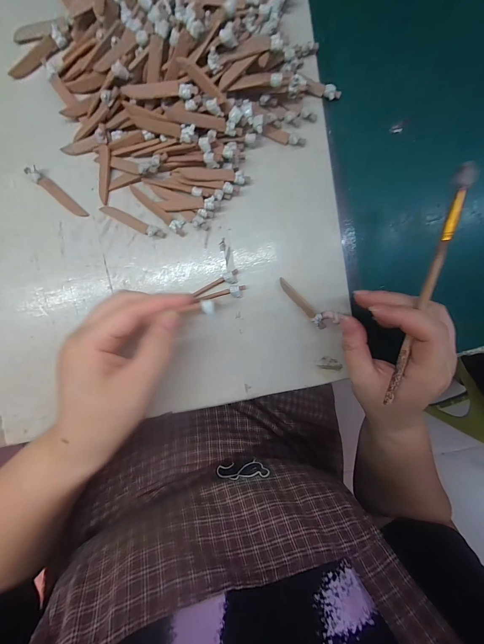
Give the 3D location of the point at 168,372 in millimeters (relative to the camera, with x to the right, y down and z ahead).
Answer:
(-68, 47, 248)

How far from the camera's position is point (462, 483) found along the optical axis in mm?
1230

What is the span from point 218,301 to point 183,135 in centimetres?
13.4

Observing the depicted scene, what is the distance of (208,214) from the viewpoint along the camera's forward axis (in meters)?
0.232

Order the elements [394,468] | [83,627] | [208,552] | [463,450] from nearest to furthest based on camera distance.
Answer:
[83,627] < [208,552] < [394,468] < [463,450]

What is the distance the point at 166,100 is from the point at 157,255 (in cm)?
11.9

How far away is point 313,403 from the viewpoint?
41.9 centimetres

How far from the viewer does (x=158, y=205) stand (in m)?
0.235

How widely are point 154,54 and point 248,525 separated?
367 millimetres

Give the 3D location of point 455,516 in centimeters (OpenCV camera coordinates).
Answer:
(103.2, 93.9, 129.6)

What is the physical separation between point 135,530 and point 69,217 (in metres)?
0.267

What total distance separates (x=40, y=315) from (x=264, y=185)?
0.235 metres

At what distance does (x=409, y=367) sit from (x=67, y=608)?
28.1 cm

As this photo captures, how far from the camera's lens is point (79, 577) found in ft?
0.629

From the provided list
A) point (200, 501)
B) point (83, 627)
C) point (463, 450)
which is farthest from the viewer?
point (463, 450)

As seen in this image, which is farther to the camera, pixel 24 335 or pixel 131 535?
pixel 24 335

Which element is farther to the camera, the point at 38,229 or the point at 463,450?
the point at 463,450

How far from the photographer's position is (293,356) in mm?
254

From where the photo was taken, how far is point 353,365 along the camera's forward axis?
0.729 ft

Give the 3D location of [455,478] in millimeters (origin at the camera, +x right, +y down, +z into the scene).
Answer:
(986, 726, 1243)

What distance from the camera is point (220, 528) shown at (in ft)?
0.720

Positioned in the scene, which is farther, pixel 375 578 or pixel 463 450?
pixel 463 450

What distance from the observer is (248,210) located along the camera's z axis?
0.240 meters
